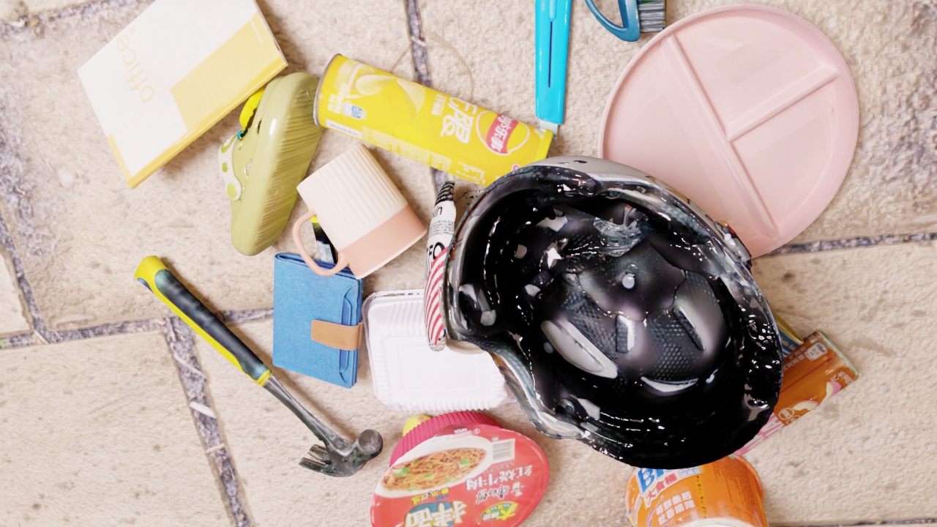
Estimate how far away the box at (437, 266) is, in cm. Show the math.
Edges: (467, 191), (433, 350)
Physical size parallel to the image plane ≈ 15.6 cm
Size in the image = √((467 − 433)² + (350 − 191)²) = 163 px
Focal length ≈ 670 px
Depth = focal length × physical size ÷ size in the image = 670 × 15.6 ÷ 163 = 64.1 cm
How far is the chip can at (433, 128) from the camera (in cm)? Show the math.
Edges: (319, 78), (541, 159)
Physical size parallel to the image plane ≈ 22.0 cm
Size in the image = √((541 − 319)² + (159 − 78)²) = 236 px
Depth = focal length × physical size ÷ size in the image = 670 × 22.0 ÷ 236 = 62.5 cm
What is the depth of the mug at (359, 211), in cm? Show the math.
Edges: (299, 253), (398, 188)
Physical size parallel to the image plane ≈ 11.4 cm
Size in the image = √((398 − 299)² + (253 − 188)²) = 118 px
Depth = focal length × physical size ÷ size in the image = 670 × 11.4 ÷ 118 = 64.7 cm
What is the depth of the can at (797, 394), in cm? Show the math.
Edges: (734, 454), (856, 369)
Physical size parallel to the image plane ≈ 14.9 cm
Size in the image = √((856 − 734)² + (454 − 369)²) = 149 px
Depth = focal length × physical size ÷ size in the image = 670 × 14.9 ÷ 149 = 67.0 cm
